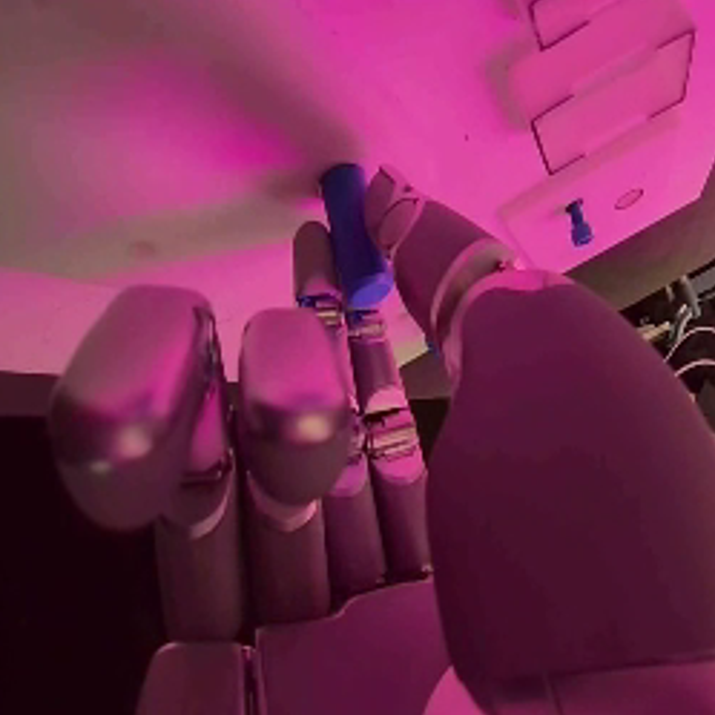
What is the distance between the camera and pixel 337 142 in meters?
0.13

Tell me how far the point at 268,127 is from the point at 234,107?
13 mm

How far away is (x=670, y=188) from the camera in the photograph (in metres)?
0.21

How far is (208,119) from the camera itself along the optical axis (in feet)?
0.36

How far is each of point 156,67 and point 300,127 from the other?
1.94 inches

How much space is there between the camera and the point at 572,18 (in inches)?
3.36

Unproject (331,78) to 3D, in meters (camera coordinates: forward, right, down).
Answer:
(0.109, -0.011, -0.068)

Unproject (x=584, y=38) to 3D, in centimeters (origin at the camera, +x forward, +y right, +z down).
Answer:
(9.0, 6.7, -8.2)

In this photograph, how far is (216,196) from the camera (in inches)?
5.41

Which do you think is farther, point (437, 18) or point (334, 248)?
point (334, 248)

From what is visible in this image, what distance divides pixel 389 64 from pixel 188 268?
0.11 m

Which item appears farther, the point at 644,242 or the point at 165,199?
the point at 644,242

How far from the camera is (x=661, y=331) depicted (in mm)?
1176

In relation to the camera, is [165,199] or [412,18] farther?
[165,199]

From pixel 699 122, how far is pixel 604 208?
0.258 feet

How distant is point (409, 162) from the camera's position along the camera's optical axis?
15.0 cm

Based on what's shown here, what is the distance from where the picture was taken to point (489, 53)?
0.357ft

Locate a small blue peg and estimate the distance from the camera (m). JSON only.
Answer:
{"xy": [357, 219], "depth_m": 0.123}
